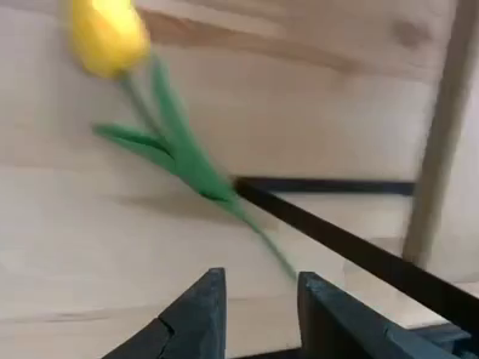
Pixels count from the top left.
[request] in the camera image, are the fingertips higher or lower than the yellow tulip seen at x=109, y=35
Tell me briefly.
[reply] The fingertips are lower in the camera image.
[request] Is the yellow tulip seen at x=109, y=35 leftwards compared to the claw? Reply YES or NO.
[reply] YES
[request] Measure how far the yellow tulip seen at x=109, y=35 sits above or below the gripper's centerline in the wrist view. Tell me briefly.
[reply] Nudge it 7.4 cm up.
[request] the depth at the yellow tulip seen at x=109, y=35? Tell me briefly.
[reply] That's 18.1 cm.
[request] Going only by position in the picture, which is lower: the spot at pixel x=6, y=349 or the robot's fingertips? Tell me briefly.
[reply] The spot at pixel x=6, y=349 is lower in the picture.
